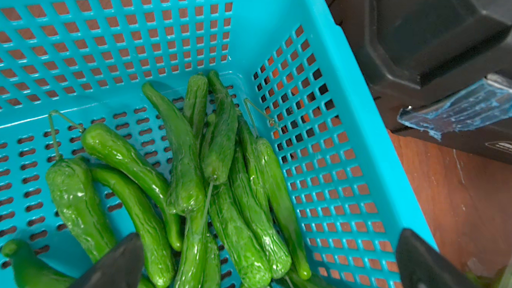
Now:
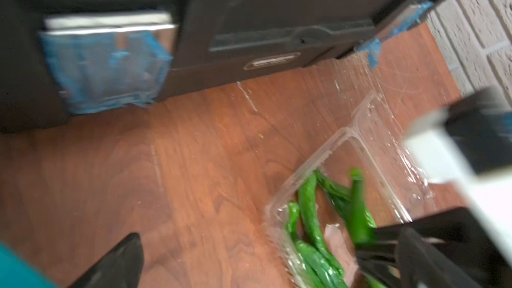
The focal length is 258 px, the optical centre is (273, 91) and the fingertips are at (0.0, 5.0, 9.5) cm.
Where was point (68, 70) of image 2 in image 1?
[460, 100]
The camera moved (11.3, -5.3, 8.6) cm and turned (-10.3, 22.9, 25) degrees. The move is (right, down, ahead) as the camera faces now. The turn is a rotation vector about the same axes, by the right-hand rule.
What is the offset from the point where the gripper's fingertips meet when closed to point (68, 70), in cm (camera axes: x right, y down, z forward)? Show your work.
Match in image 1: (460, 100)
Lens distortion: small
With the camera's turn undone = (460, 100) rotated by (10.3, -22.9, -25) degrees = (318, 8)
Disparity in x = 318 - 68 = 250 px
Pixels from centre = 318 - 273 = 45 px
Depth = (focal length * move right - pixels from centre * move ahead) / disparity = (258 * 11.3 - 45 * 8.6) / 250 = (2915.4 - 387) / 250 = 2528.4 / 250 = 10.1 cm
Right of the camera = (x - centre x) * depth / focal length = (68 - 273) * 10.1 / 258 = -8.0 cm
Down from the camera = (y - centre y) * depth / focal length = (70 - 91) * 10.1 / 258 = -0.8 cm
From the fingertips = (right, down, depth) - fingertips = (-8.0, -0.8, 10.1) - (0.0, 5.0, 9.5) = (-8.0, -5.8, 0.6) cm
Would the fingertips close on that exact spot? no
